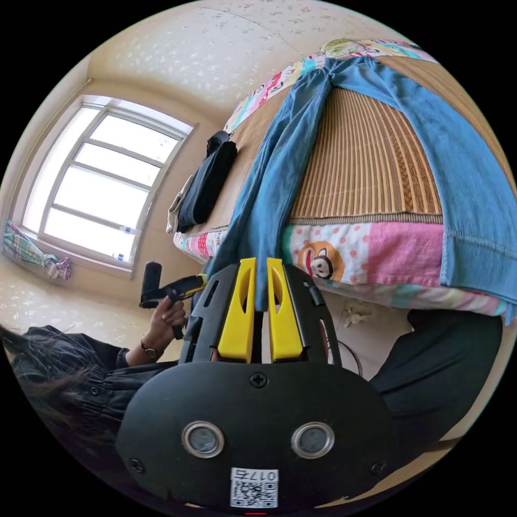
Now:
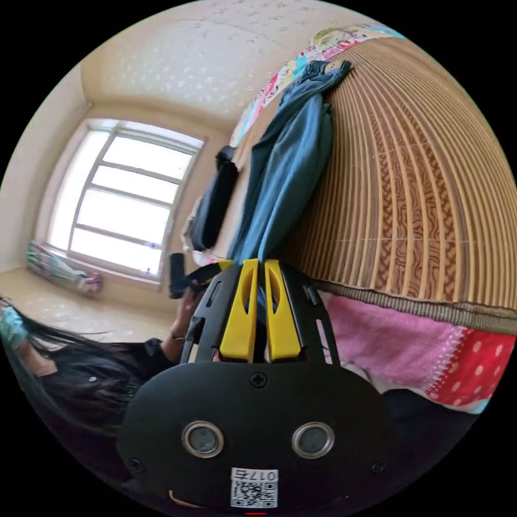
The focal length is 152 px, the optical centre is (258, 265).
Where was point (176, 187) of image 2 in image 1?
[158, 170]
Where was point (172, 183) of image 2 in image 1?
[154, 166]
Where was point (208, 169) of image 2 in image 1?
[197, 153]
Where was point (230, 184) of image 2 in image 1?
[228, 163]
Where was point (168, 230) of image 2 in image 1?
[145, 214]
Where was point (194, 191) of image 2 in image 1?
[178, 174]
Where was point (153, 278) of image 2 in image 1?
[126, 265]
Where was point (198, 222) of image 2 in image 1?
[189, 198]
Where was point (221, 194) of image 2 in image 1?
[217, 172]
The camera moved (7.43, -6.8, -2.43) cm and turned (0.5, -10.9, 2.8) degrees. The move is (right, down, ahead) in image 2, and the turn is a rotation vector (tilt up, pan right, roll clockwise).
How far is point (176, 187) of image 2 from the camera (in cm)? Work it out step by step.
In image 1: (158, 170)
Lens distortion: too large to triangulate
Depth by eye ≈ 152.1 cm
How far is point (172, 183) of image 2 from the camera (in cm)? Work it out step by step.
In image 1: (154, 166)
Lens distortion: too large to triangulate
Depth by eye ≈ 149.6 cm
